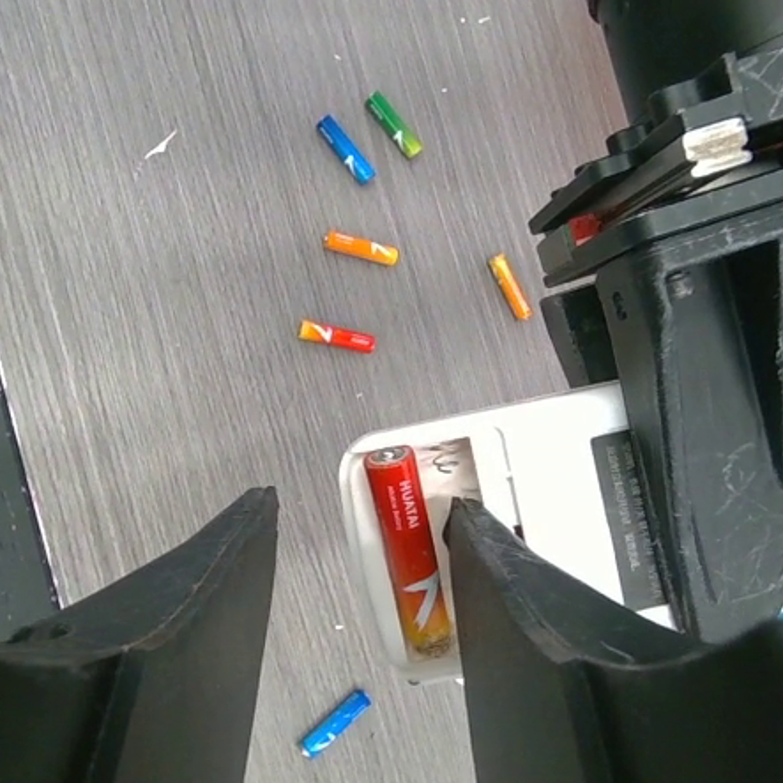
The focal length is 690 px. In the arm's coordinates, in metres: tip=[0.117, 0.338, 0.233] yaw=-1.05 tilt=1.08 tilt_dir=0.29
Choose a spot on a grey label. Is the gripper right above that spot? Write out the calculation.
Grey label: pixel (615, 467)
Where the gripper would land: (360, 507)
Gap right in the picture ~ 0.038 m
Gap up in the picture ~ 0.007 m
Picture right, in the arm's axes = (cos(yaw), sin(yaw)) = (cos(-1.05), sin(-1.05)) = (0.498, -0.867)
Picture up, in the arm's axes = (-sin(yaw), cos(yaw)) = (0.867, 0.498)
Move = gap right * picture right + gap up * picture up = 0.038 * (0.498, -0.867) + 0.007 * (0.867, 0.498) = (0.025, -0.029) m
Goal = tip + move = (0.117, 0.338) + (0.025, -0.029) = (0.142, 0.309) m
Length of the move = sqrt(0.025**2 + (-0.029)**2) = 0.038 m
Lined up (within 0.02 m)? 0.038 >= 0.02, so no
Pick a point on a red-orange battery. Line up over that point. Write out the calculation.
Red-orange battery: pixel (393, 469)
Where the gripper would land: (360, 507)
Gap right in the picture ~ -0.001 m
Gap up in the picture ~ 0.006 m
Picture right, in the arm's axes = (cos(yaw), sin(yaw)) = (cos(-1.05), sin(-1.05)) = (0.498, -0.867)
Picture up, in the arm's axes = (-sin(yaw), cos(yaw)) = (0.867, 0.498)
Move = gap right * picture right + gap up * picture up = -0.001 * (0.498, -0.867) + 0.006 * (0.867, 0.498) = (0.005, 0.004) m
Goal = tip + move = (0.117, 0.338) + (0.005, 0.004) = (0.122, 0.342) m
Length of the move = sqrt(0.005**2 + 0.004**2) = 0.006 m
Lined up already (within 0.02 m)? 0.006 < 0.02, so yes
